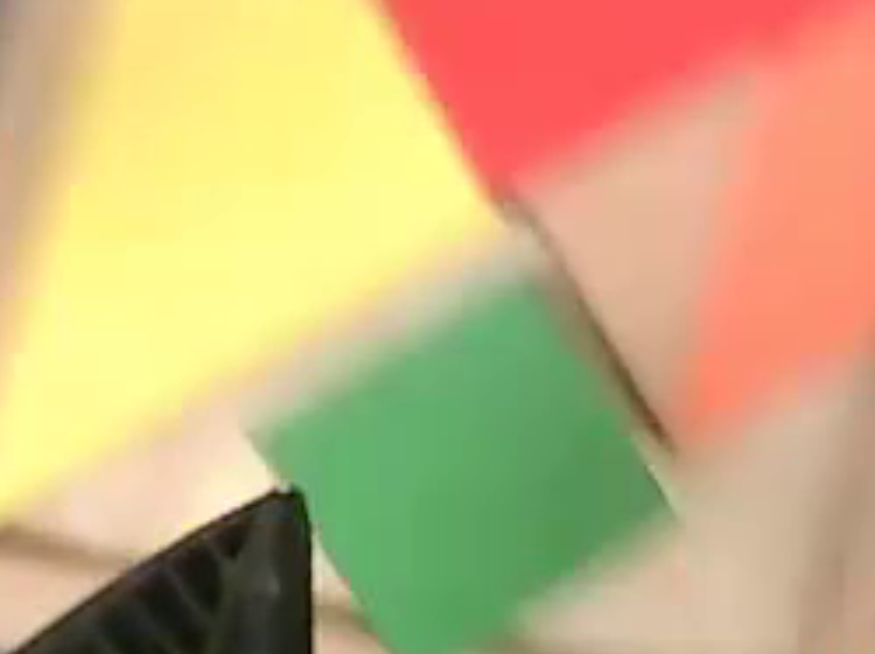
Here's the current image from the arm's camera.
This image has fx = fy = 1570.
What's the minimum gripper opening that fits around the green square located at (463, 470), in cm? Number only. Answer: 3.8
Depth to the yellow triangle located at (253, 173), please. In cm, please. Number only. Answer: 17.3
